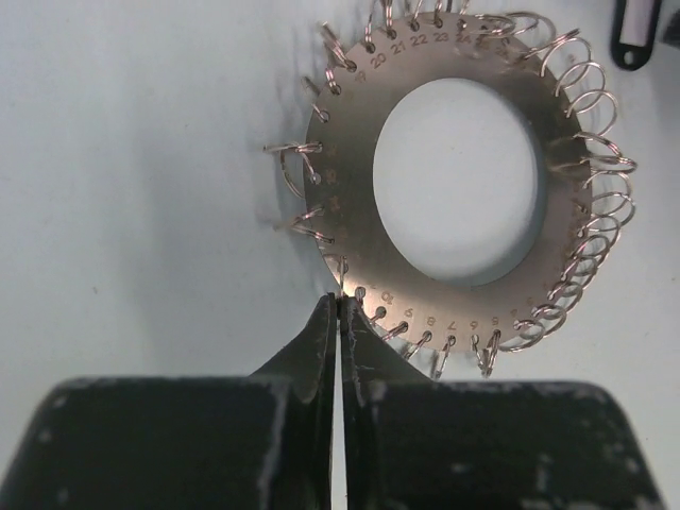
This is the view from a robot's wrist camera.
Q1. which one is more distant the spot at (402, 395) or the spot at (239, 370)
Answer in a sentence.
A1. Comparing how far the spot at (402, 395) and the spot at (239, 370) are from the camera, the farther is the spot at (239, 370).

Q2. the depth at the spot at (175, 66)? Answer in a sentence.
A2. The spot at (175, 66) appears at a camera distance of 6 in.

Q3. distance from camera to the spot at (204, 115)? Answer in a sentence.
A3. The spot at (204, 115) appears at a camera distance of 6 in.

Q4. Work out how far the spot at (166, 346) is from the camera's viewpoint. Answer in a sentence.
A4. The spot at (166, 346) appears at a camera distance of 6 in.

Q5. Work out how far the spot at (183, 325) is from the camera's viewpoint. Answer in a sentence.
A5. The camera sees the spot at (183, 325) at a depth of 6 in.

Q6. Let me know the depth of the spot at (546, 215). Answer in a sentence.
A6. Measured from the camera, the spot at (546, 215) is 8 in away.

